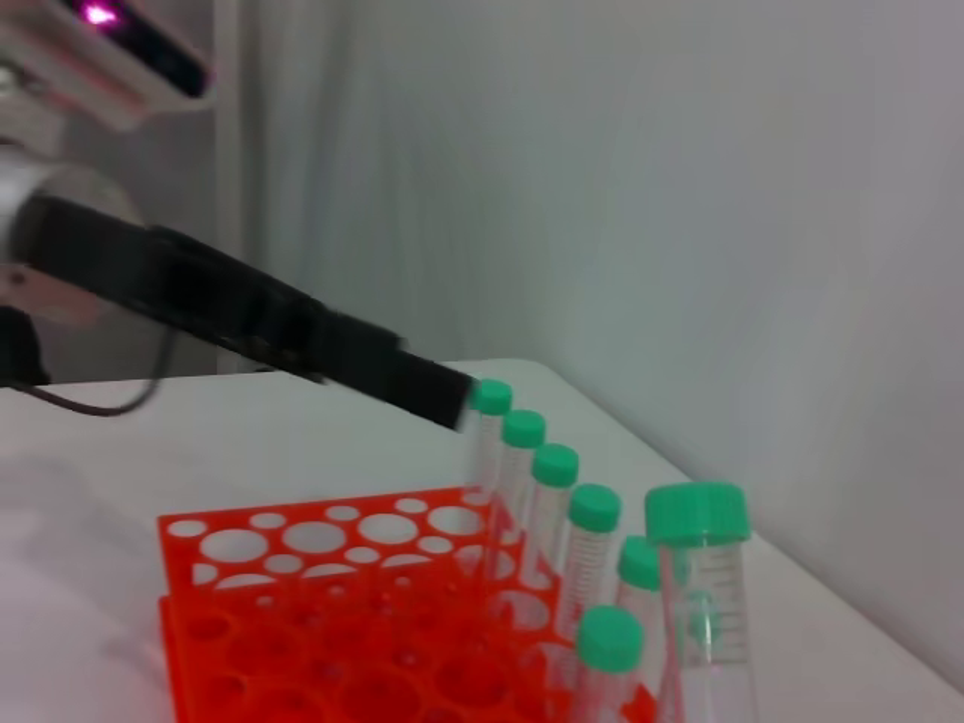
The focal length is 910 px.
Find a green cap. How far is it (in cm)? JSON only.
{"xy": [610, 639], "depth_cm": 27.3}
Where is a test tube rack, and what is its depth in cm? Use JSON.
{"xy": [386, 573], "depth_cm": 42.8}
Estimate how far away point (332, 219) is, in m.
1.20
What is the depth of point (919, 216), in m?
0.47
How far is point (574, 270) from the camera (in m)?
0.74
